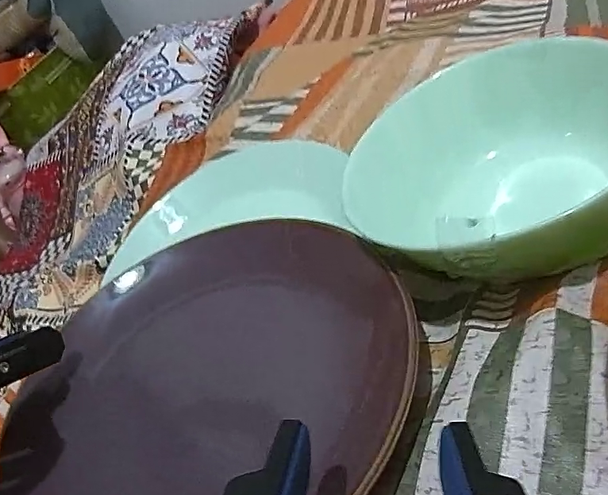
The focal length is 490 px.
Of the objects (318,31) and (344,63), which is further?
(318,31)

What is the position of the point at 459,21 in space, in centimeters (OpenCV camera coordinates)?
(13.9, -22.1, 41.9)

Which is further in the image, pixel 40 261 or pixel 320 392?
pixel 40 261

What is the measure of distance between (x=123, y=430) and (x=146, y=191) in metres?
0.395

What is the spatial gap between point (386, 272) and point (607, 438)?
96 mm

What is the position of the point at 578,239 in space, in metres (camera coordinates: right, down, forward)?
(0.083, -0.005, 0.134)

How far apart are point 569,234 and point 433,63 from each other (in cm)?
25.8

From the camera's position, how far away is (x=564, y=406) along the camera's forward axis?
0.391 feet

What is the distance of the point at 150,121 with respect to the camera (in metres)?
0.610

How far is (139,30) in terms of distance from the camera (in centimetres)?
146.5

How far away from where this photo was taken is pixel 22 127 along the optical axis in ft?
4.072

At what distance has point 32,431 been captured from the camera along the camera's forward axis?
19.1 cm

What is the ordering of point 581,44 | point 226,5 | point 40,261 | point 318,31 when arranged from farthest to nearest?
1. point 226,5
2. point 40,261
3. point 318,31
4. point 581,44

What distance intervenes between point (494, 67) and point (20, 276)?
730mm

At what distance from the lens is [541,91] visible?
21.1 centimetres

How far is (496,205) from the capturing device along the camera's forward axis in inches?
8.48

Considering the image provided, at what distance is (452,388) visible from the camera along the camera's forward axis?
0.145 metres

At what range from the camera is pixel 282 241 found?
0.224 metres

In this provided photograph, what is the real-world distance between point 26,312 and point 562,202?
1.946 feet

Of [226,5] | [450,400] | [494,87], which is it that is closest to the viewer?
[450,400]

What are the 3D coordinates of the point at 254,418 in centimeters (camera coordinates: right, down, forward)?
(-1.9, 6.1, 16.9)

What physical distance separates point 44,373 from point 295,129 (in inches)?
9.63

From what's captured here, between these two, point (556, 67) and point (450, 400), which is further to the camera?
point (556, 67)
